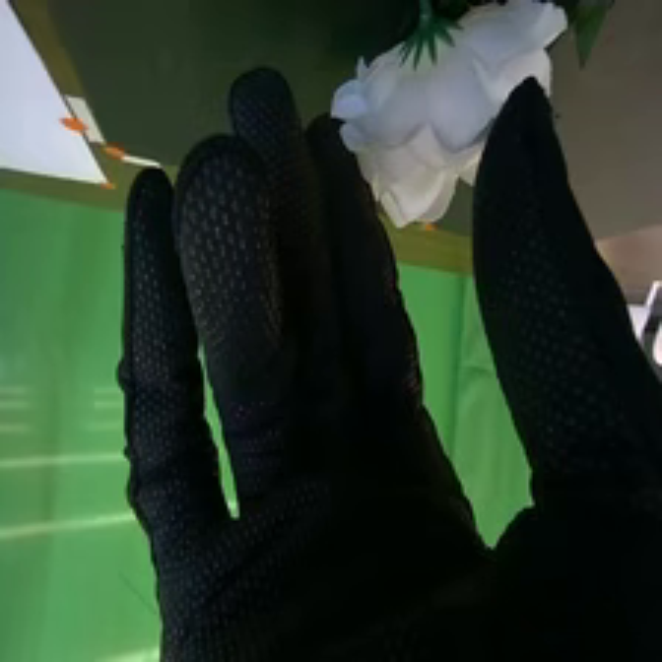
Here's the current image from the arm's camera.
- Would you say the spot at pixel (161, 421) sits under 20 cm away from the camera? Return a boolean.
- True
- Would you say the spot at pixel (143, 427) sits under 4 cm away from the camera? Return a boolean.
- False
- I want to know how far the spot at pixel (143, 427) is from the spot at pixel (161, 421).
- About 0.5 cm, straight-line.
